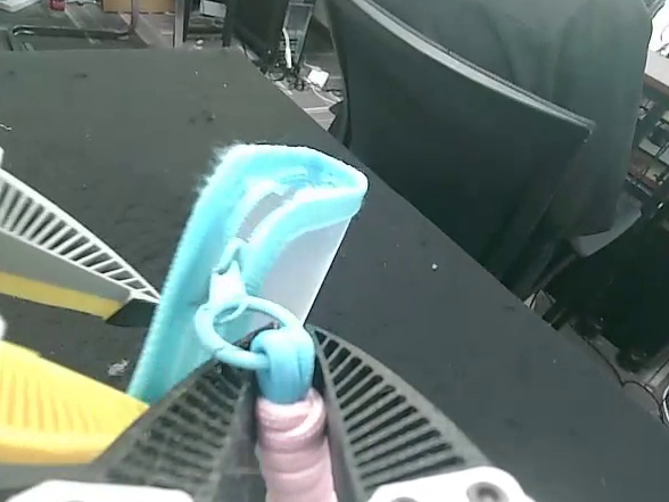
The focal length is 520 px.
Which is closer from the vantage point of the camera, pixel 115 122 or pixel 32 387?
pixel 32 387

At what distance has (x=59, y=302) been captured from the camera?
0.584ft

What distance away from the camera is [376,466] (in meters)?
0.086

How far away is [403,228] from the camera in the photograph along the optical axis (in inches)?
20.45

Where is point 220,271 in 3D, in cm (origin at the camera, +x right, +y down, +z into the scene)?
(-3.2, 0.6, 14.4)

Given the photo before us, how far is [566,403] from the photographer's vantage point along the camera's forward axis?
0.425 meters

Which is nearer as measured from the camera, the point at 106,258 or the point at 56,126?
the point at 106,258

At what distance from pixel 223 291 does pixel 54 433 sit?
49 millimetres

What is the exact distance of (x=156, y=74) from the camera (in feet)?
1.899

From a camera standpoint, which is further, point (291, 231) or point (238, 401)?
point (291, 231)

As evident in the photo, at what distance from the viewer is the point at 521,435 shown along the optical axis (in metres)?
0.389

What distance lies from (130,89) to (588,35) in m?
0.502

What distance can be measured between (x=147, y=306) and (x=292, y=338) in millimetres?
103

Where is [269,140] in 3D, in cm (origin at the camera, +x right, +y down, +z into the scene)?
(-7.1, -12.0, 55.6)

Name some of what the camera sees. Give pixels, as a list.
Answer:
- black chair (457,174)

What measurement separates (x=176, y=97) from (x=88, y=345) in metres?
0.324

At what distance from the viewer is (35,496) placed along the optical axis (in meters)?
0.072

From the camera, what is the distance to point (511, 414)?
0.400 meters
